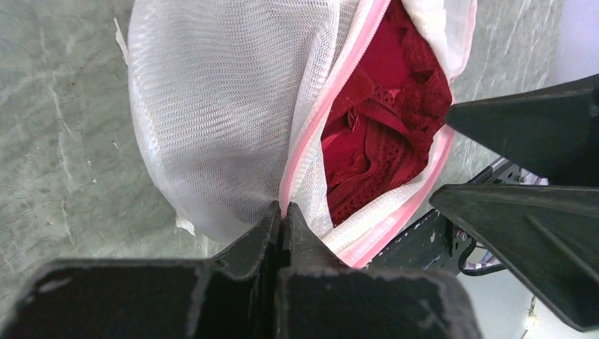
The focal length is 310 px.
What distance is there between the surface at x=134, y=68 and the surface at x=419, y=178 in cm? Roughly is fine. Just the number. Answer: 16
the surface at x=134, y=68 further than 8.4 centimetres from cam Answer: Yes
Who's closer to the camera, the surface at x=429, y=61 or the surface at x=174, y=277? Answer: surface at x=174, y=277
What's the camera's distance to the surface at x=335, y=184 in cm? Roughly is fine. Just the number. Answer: 18
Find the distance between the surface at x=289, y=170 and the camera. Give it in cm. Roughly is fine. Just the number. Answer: 13
